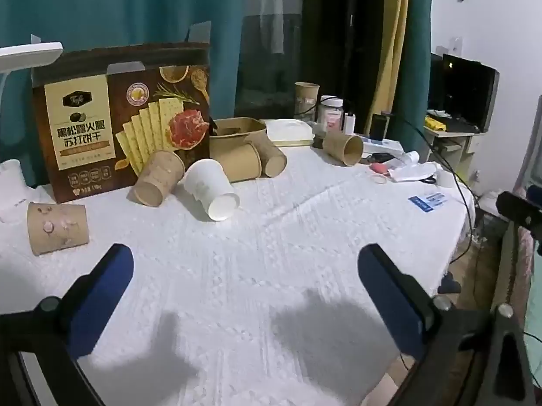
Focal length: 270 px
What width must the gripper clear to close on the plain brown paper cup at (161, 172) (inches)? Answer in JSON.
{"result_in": 2.4}
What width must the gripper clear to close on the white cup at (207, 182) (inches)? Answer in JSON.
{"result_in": 2.2}
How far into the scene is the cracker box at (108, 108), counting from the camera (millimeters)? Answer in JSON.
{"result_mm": 402}
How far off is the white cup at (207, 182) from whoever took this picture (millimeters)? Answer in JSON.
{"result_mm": 399}
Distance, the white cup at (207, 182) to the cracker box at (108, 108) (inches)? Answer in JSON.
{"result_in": 8.4}
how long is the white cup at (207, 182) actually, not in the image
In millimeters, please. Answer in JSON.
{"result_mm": 99}
